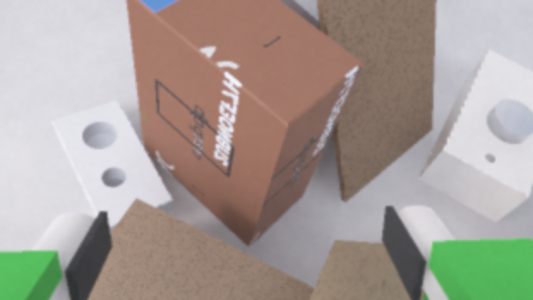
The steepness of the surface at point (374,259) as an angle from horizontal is 43°.
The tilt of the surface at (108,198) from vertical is 90°.
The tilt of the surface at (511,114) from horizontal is 0°.
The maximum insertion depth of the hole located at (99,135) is 1.1 cm.
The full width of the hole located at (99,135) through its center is 1.7 cm.
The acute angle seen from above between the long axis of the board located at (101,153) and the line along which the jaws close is 61°.
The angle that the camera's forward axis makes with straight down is 35°.
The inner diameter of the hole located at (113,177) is 1.1 cm.
